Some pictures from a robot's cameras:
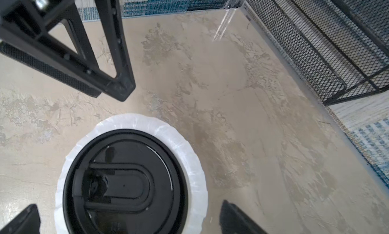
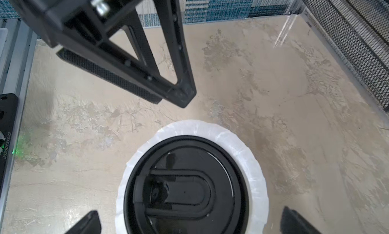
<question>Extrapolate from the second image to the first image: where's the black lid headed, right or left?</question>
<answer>left</answer>
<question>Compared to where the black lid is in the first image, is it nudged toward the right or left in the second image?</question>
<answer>right</answer>
